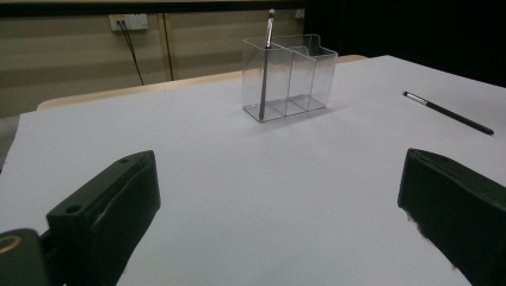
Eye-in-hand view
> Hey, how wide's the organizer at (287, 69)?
0.133 m.
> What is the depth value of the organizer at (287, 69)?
0.335 m.
